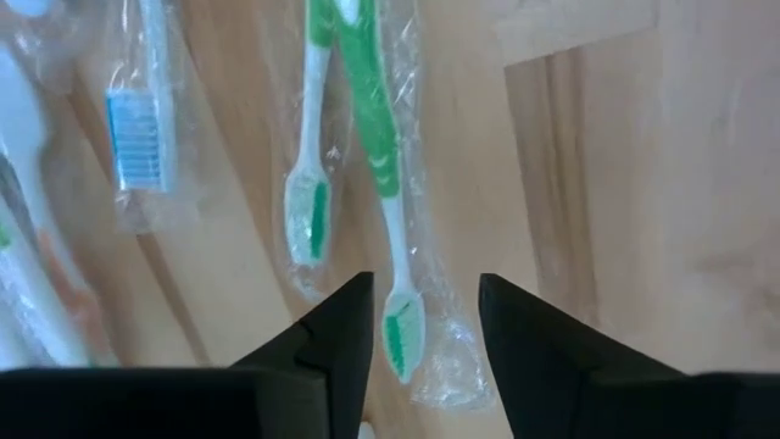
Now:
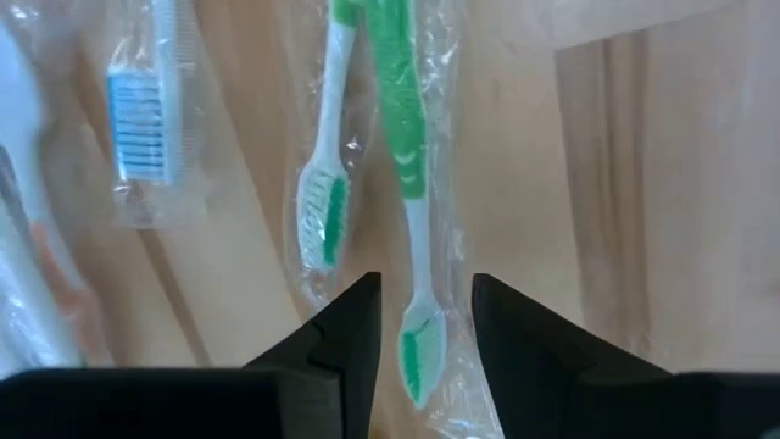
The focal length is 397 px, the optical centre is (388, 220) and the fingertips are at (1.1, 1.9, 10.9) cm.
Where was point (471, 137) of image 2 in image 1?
[437, 141]
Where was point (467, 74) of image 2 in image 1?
[431, 88]
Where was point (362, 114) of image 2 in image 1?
[339, 123]
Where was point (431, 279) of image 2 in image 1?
[408, 266]
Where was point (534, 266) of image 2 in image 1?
[495, 254]
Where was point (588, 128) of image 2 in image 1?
[536, 132]
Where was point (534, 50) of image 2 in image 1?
[487, 67]
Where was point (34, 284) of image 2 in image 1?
[42, 287]
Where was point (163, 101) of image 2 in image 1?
[158, 118]
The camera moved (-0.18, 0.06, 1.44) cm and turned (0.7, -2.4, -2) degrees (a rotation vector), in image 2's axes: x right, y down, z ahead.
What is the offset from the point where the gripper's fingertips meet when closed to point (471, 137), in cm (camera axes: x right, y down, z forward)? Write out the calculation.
Match in image 1: (437, 141)
Lens distortion: small, but there's too little parallax to triangulate reliably
Depth by eye ≈ 10.8 cm
Right of the camera = (x - centre x) * depth / focal length = (471 - 388) * 10.8 / 397 = 2.3 cm
Down from the camera = (y - centre y) * depth / focal length = (137 - 220) * 10.8 / 397 = -2.3 cm
Offset = (right, down, depth) - fingertips = (2.3, -2.3, 10.8) - (1.1, 1.9, 10.9) = (1.2, -4.2, -0.1) cm
Between the fingers? no
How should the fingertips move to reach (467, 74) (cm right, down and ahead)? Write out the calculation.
Match in image 1: (431, 88)
Lens distortion: small
Without the rotation = (431, 88) rotated by (-0.7, 2.4, 2) degrees = (452, 95)
Parallax in y = 95 - 74 = 21 px
Pixels from centre = 95 - 220 = -125 px
Depth = (focal length * move down - pixels from centre * move ahead) / parallax = (397 * 0.06 - (-125) * 1.44) / 21 = (23.82 - (-180)) / 21 = 203.82 / 21 = 9.7 cm
Right of the camera = (x - centre x) * depth / focal length = (467 - 388) * 9.7 / 397 = 1.9 cm
Down from the camera = (y - centre y) * depth / focal length = (74 - 220) * 9.7 / 397 = -3.6 cm
Offset = (right, down, depth) - fingertips = (1.9, -3.6, 9.7) - (1.1, 1.9, 10.9) = (0.8, -5.5, -1.2) cm
Between the fingers? no
